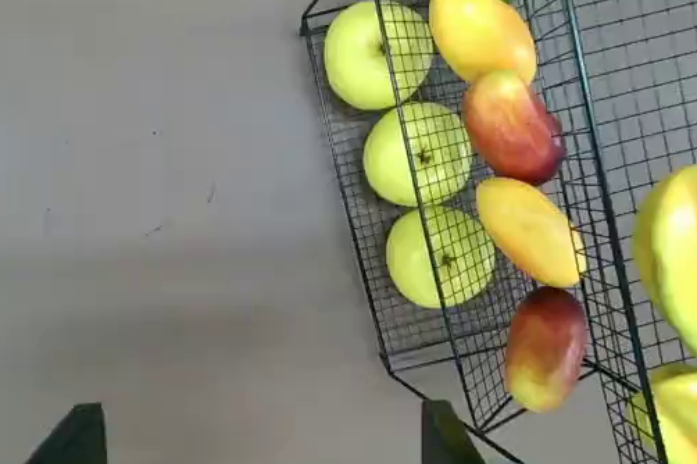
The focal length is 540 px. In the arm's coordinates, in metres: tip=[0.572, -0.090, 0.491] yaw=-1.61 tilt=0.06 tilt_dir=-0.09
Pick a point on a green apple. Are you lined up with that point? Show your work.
Green apple: at (356, 61)
Where the gripper would land: (290, 240)
Offset right in the image ≈ 0.068 m
Offset up in the image ≈ 0.186 m
Image right, in the arm's axes = (cos(yaw), sin(yaw)) = (cos(-1.61), sin(-1.61)) = (-0.039, -0.999)
Image up, in the arm's axes = (-sin(yaw), cos(yaw)) = (0.999, -0.039)
Move = offset right × image right + offset up × image up = 0.068 × (-0.039, -0.999) + 0.186 × (0.999, -0.039) = (0.183, -0.075) m
Target = tip + move = (0.572, -0.090) + (0.183, -0.075) = (0.755, -0.165) m
Length of the move = √(0.183² + (-0.075)²) = 0.198 m
Lined up (within 0.02 m)? 0.198 ≥ 0.02, so no
